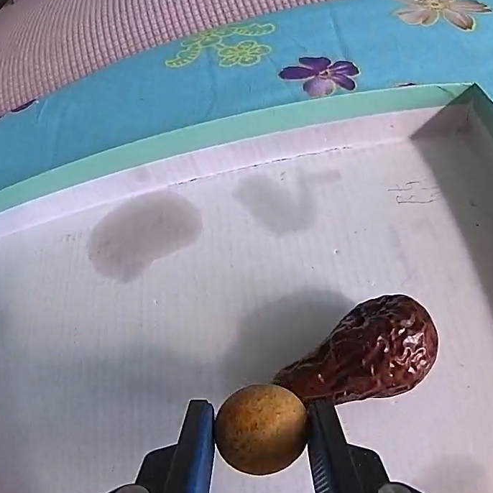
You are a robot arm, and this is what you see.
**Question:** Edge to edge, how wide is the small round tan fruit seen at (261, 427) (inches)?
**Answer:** 1.0 inches

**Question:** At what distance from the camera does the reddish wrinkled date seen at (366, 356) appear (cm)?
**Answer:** 13.0 centimeters

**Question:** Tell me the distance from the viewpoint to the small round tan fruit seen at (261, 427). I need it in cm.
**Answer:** 11.0 centimeters

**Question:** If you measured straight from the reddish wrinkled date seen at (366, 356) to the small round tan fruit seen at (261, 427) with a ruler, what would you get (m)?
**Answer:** 0.041 meters

